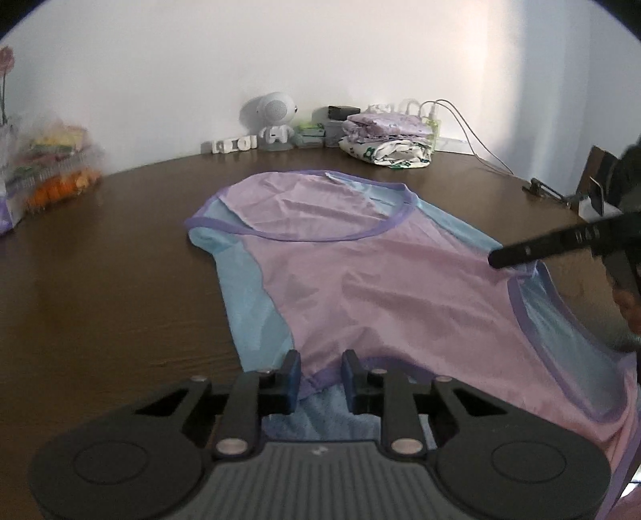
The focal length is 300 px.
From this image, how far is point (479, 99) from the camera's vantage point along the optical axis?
0.681 meters

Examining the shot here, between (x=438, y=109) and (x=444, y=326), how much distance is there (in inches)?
30.03

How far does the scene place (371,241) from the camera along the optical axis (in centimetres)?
28.1

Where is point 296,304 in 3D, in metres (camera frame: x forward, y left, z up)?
(0.204, 0.017, -0.011)

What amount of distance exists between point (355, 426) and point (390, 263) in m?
0.152

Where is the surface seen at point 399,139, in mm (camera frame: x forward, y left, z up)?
(497, -146, 279)

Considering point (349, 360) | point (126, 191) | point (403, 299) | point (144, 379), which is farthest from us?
point (126, 191)

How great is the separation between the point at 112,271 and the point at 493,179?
2.271ft

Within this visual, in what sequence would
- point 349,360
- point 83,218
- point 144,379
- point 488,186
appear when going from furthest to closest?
point 488,186 → point 83,218 → point 144,379 → point 349,360

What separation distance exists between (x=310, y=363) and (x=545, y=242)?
0.191m

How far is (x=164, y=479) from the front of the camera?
0.046 metres

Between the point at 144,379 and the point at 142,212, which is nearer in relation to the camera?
the point at 144,379

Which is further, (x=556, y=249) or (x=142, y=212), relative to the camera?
(x=142, y=212)

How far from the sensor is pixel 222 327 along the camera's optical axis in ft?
0.665

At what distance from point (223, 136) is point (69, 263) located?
1.596 feet

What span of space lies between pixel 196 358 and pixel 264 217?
0.192m

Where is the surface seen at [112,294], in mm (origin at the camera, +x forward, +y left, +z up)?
(224, 189, -5)

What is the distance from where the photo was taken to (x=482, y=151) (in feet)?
2.619

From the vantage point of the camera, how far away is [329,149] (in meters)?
0.614

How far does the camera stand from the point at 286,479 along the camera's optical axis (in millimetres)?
51

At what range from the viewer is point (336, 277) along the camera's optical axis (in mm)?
230

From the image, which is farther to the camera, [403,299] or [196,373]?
[403,299]

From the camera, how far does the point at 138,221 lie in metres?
0.338
